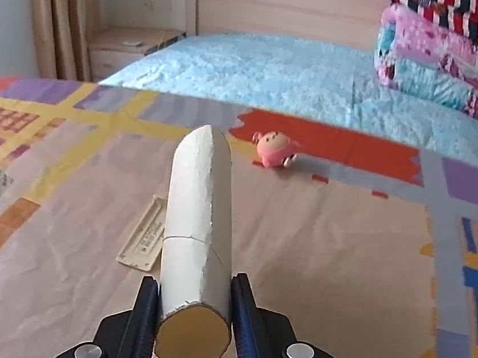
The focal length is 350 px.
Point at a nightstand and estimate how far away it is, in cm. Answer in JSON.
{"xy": [127, 47], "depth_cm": 163.8}
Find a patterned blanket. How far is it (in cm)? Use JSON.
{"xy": [315, 243], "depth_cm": 21.7}
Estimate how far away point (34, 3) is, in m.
1.406
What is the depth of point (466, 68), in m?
0.951
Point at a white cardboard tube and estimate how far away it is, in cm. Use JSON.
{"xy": [198, 209], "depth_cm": 12.4}
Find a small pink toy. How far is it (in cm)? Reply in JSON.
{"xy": [272, 149], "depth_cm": 26.5}
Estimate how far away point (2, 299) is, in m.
0.186
